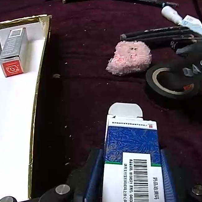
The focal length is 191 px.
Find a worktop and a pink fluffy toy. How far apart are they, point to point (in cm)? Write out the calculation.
Worktop: pixel (98, 36), depth ≈ 29.1 cm
Pink fluffy toy: pixel (129, 57), depth ≈ 20.3 cm
Gap across the image ≈ 7.8 cm
Depth gap = 29.1 - 20.3 = 8.8 cm
Total distance = √(gap across the image² + depth gap²) = √(7.8² + 8.8²) = 11.8 cm
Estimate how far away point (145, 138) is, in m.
0.109
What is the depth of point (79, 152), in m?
0.144
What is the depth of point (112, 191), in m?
0.092
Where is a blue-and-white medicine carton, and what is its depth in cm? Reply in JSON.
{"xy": [134, 175], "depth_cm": 9.7}
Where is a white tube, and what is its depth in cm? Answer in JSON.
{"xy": [173, 16], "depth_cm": 36.5}
